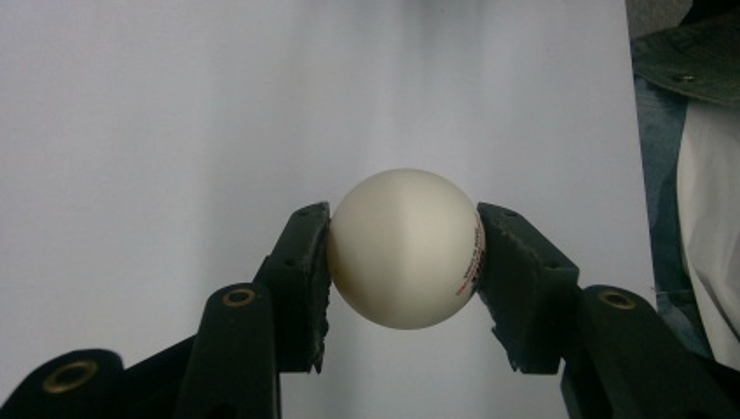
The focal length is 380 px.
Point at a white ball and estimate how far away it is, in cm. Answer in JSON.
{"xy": [404, 255], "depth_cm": 7.2}
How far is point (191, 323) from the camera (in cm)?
26.1
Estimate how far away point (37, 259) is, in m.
0.28
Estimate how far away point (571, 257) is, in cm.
23.9
